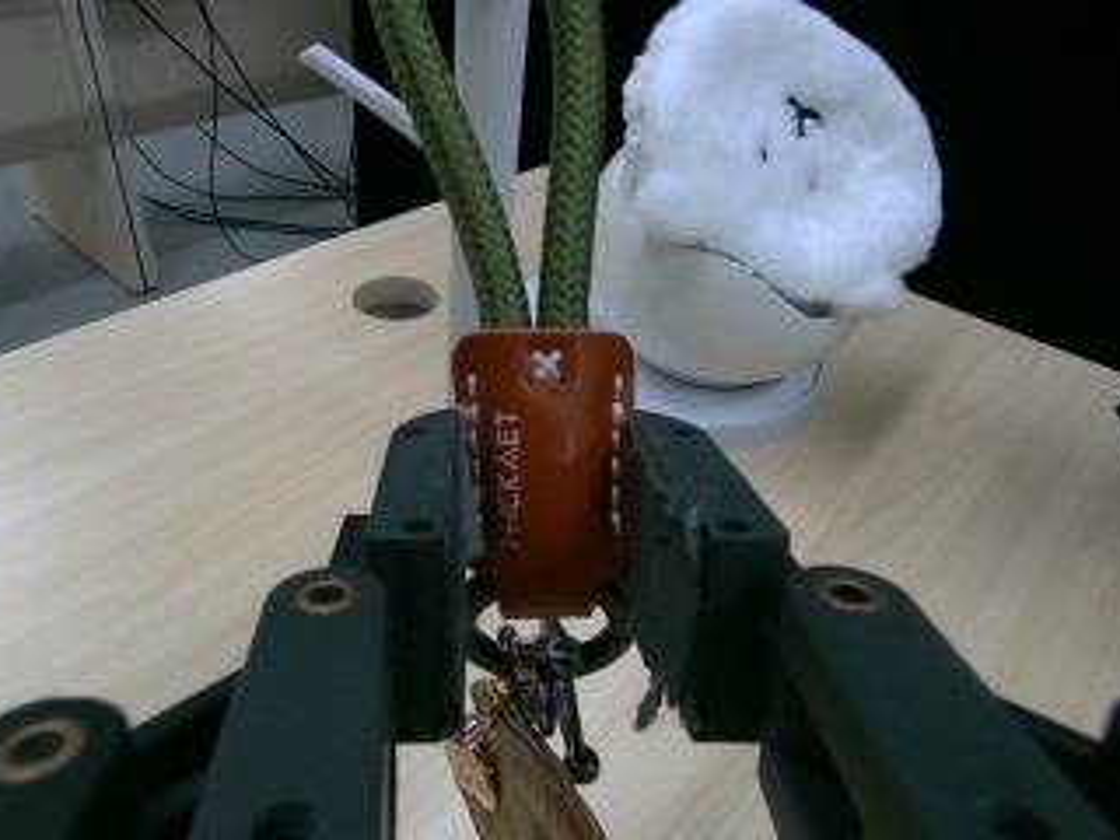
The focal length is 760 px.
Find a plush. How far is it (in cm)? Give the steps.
Location: (782, 166)
Edge pixels: (630, 72), (939, 219)
Size in the image = √((939 - 630)² + (219 - 72)²) = 342 px
Actual size ≈ 14.5 cm
Distance from the camera = focal length × actual size / size in the image = 760 × 14.5 / 342 = 32.2 cm
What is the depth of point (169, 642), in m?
0.251
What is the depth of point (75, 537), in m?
0.282
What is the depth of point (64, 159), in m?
1.541
